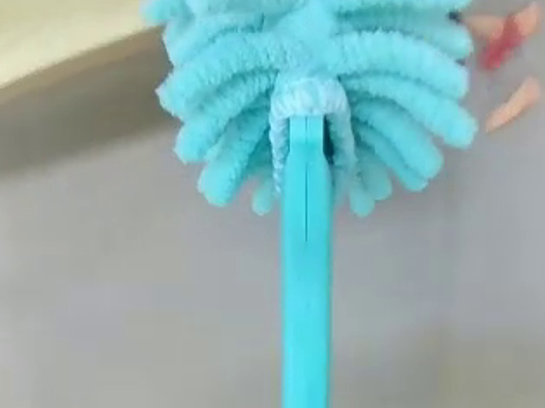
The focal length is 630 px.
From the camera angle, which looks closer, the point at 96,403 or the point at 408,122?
the point at 408,122

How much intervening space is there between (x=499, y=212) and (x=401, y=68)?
0.699 ft

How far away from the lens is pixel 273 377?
36.3cm

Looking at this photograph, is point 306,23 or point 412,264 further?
point 412,264

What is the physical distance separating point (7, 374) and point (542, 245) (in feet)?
1.258

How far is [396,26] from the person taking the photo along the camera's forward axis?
13.8 cm

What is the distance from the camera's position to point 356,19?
0.448 feet

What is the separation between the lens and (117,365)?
40.4 cm

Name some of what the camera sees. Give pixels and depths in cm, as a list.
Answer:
- duster (301, 23): 13.6 cm

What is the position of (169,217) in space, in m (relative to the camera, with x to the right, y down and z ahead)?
(-0.065, 0.008, 0.395)

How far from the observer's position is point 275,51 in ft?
0.442

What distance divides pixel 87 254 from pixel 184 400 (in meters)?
0.120

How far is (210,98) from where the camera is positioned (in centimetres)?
13.9

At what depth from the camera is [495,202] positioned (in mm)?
323

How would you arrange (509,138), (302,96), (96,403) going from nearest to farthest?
1. (302,96)
2. (509,138)
3. (96,403)

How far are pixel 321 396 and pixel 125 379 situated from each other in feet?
1.021

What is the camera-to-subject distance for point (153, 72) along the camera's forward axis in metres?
0.407

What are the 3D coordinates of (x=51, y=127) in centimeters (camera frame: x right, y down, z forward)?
(-15.8, -5.8, 43.6)
